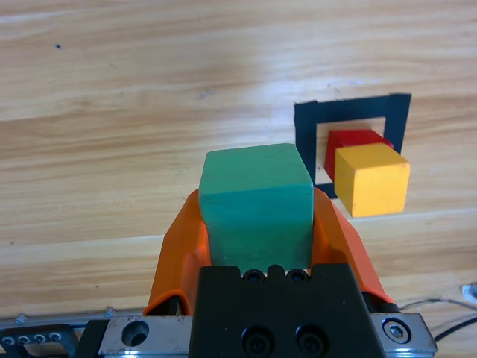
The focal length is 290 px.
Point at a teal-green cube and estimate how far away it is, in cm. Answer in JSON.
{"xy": [256, 189], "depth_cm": 10.4}
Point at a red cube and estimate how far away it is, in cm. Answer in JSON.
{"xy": [338, 138], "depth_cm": 25.1}
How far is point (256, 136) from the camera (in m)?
0.270
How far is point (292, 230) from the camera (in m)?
0.112
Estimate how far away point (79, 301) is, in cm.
36.8
